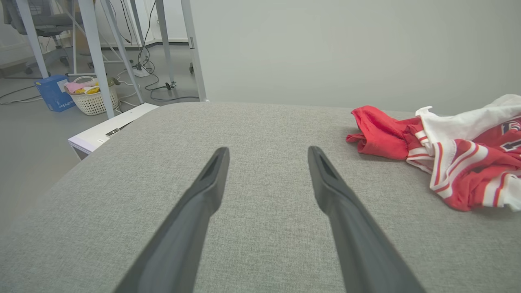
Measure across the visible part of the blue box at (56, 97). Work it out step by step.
True size ~ 21.6 cm
Endpoints: (49, 76), (61, 111)
Apparent size = sqrt((61 - 49)**2 + (111 - 76)**2) = 37 px
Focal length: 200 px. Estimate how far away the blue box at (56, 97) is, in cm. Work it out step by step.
Distance = focal length * true size / apparent size = 200 * 21.6 / 37 = 116.8 cm
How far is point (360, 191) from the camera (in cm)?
23.0
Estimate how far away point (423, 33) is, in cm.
49.2
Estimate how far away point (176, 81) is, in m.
1.64
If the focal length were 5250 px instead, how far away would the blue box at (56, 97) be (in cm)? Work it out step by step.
Distance = focal length * true size / apparent size = 5250 * 21.6 / 37 = 3064.9 cm
